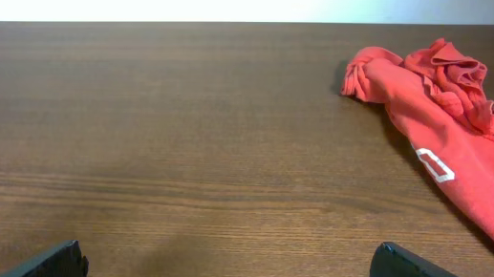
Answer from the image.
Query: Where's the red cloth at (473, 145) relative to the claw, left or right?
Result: For the red cloth, it's right.
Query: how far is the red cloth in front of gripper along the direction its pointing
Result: The red cloth is 19.1 centimeters ahead.
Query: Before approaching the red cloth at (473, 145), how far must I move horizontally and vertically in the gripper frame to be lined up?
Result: The gripper should go 23.0 centimeters to the right and 5.1 centimeters down.
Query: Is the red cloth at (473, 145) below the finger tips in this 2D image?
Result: No.
